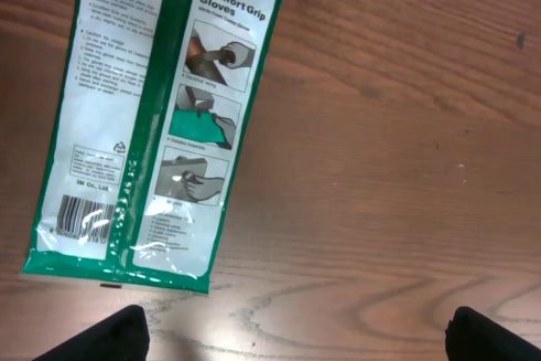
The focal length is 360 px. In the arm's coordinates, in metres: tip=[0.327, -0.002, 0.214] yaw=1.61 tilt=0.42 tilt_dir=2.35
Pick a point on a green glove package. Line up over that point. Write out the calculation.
Green glove package: at (163, 70)
Spot straight below the gripper: (212, 196)
Gap right in the image ~ -0.033 m
Gap up in the image ~ 0.095 m
Image right, in the arm's axes = (cos(yaw), sin(yaw)) = (cos(1.61), sin(1.61)) = (-0.039, 0.999)
Image up, in the arm's axes = (-sin(yaw), cos(yaw)) = (-0.999, -0.039)
Move = gap right * image right + gap up * image up = -0.033 * (-0.039, 0.999) + 0.095 * (-0.999, -0.039) = (-0.094, -0.037) m
Goal = tip + move = (0.327, -0.002) + (-0.094, -0.037) = (0.233, -0.039) m
Length of the move = sqrt((-0.094)**2 + (-0.037)**2) = 0.101 m
Lined up before moving (within 0.02 m)? 0.101 >= 0.02, so no
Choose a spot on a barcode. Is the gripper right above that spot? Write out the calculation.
Barcode: at (85, 215)
Spot straight below the gripper: (212, 196)
Gap right in the image ~ -0.095 m
Gap up in the image ~ -0.011 m
Image right, in the arm's axes = (cos(yaw), sin(yaw)) = (cos(1.61), sin(1.61)) = (-0.039, 0.999)
Image up, in the arm's axes = (-sin(yaw), cos(yaw)) = (-0.999, -0.039)
Move = gap right * image right + gap up * image up = -0.095 * (-0.039, 0.999) + (-0.011) * (-0.999, -0.039) = (0.015, -0.094) m
Goal = tip + move = (0.327, -0.002) + (0.015, -0.094) = (0.342, -0.096) m
Length of the move = sqrt(0.015**2 + (-0.094)**2) = 0.095 m
Lined up (within 0.02 m)? 0.095 >= 0.02, so no
